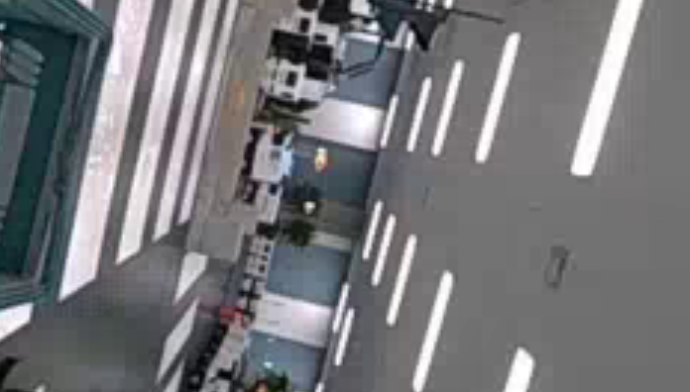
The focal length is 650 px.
In this photo, of the surface at (340, 212) and the surface at (233, 161), the one closer to the camera is the surface at (233, 161).
The distance between the camera and the surface at (572, 49) comes out to 501 cm.
From the lens, the surface at (489, 292) is about 545 cm away.
Going straight from the surface at (518, 286) to the surface at (233, 161) covers 382 cm.
Looking through the camera, the surface at (661, 34) is about 377 cm away.
Comparing the surface at (518, 286) with the surface at (617, 233), the object at greater depth is the surface at (518, 286).
